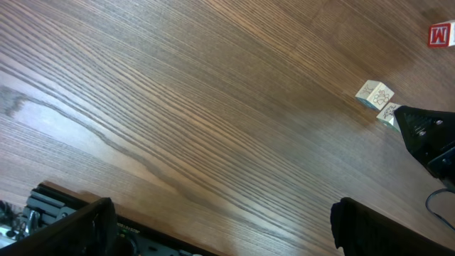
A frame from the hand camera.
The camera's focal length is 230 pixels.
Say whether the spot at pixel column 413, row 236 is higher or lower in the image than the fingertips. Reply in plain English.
In the image, the spot at pixel column 413, row 236 appears lower than the fingertips.
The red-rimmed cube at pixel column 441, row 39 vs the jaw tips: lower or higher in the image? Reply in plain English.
The red-rimmed cube at pixel column 441, row 39 is higher in the image.
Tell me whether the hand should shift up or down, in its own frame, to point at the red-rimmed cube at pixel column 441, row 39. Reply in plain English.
In the end effector's frame, the vertical direction toward the red-rimmed cube at pixel column 441, row 39 is up.
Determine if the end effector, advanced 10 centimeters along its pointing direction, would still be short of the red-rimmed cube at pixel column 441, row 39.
Yes
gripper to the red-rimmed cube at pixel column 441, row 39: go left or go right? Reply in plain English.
In this image, the red-rimmed cube at pixel column 441, row 39 sits on the gripper's right.
